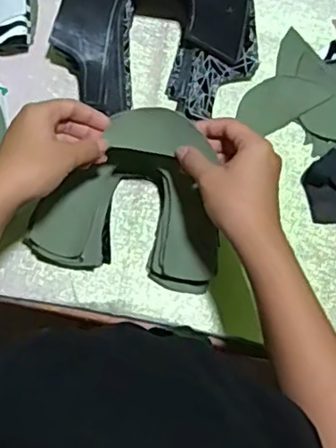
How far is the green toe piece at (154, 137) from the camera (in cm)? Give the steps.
Endpoints: (104, 140), (216, 155)
Real span: about 9.7 cm
Apparent span = sqrt((216 - 104)^2 + (155 - 140)^2) = 113 px
Focal length: about 590 px
Distance = focal length * real span / apparent span = 590 * 9.7 / 113 = 50.6 cm
